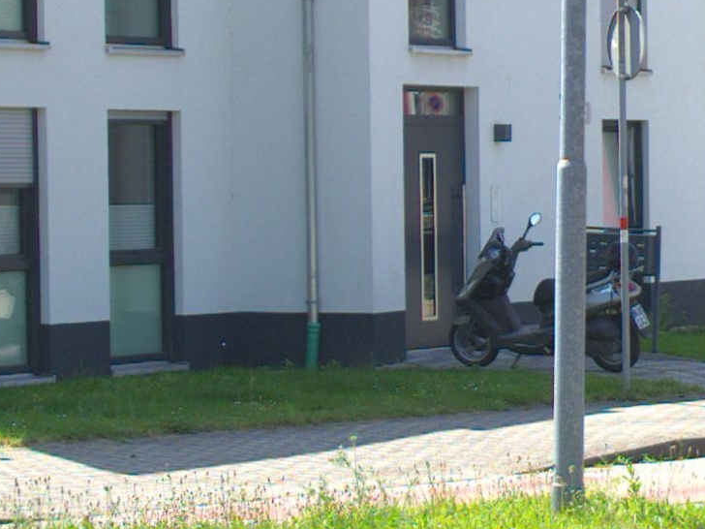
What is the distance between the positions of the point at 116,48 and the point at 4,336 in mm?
2715

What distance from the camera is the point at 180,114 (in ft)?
96.6

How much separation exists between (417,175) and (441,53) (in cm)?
118

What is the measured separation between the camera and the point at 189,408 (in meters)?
23.7

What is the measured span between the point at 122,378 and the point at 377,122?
4083 millimetres

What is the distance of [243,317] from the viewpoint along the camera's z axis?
30.2 m

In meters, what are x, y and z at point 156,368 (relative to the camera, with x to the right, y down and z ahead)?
(-1.69, 0.89, 28.72)

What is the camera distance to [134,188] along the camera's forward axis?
94.4 feet

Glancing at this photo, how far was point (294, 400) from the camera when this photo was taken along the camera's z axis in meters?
24.9

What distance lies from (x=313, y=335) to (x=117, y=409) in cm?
670

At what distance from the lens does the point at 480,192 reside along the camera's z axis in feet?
102

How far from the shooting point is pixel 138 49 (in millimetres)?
28744

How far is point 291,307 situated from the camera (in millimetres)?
30176

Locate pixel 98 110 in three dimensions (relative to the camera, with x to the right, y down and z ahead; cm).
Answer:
(-215, -130, 2826)

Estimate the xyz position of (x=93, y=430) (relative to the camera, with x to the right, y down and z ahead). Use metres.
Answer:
(-1.73, 1.10, 22.25)

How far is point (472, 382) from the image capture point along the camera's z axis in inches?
1037
